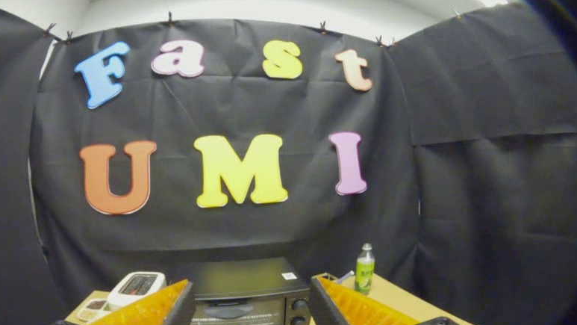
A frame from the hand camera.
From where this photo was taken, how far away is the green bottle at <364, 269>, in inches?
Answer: 26.3 inches
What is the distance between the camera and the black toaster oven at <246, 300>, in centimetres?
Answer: 41.9 centimetres
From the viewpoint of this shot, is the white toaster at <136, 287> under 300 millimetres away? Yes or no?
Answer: No
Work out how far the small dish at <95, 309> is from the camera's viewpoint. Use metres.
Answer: 0.391 metres
